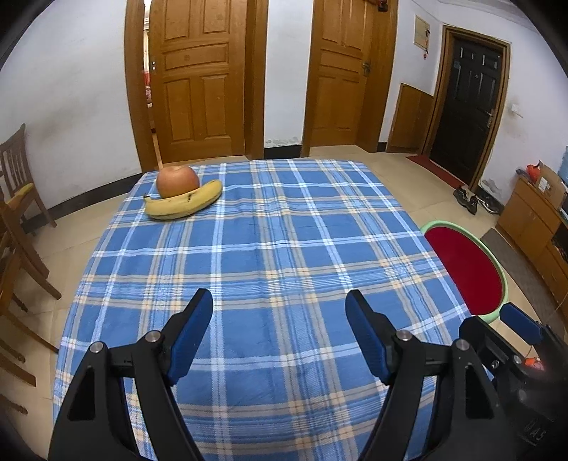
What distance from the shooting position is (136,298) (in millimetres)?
211

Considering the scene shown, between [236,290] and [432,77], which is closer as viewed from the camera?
[236,290]

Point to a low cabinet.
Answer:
[533,220]

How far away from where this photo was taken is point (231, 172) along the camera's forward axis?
43.6cm

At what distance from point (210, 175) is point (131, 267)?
25.2 cm

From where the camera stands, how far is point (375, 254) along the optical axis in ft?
0.935

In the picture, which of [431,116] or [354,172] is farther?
[431,116]

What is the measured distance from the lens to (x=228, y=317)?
0.210m

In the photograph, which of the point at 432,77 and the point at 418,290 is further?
the point at 432,77

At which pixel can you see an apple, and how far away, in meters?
(178, 182), 0.315 meters

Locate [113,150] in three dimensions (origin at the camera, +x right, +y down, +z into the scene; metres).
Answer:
(-1.212, -0.609, 1.132)

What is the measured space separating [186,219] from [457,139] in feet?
10.105

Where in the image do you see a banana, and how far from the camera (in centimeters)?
[185, 207], 30.6 centimeters

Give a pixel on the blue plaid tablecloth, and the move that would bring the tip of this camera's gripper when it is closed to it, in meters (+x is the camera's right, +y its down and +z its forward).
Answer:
(284, 231), offset (0.004, -0.040, 0.179)

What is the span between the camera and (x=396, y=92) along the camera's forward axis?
173.2cm

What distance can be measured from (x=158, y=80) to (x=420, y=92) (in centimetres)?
272.8

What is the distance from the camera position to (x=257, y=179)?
0.413m

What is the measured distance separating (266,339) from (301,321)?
0.041 m

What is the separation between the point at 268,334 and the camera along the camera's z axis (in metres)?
0.199

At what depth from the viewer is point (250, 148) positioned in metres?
1.676

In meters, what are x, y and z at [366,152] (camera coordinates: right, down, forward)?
(0.936, -0.905, 2.156)
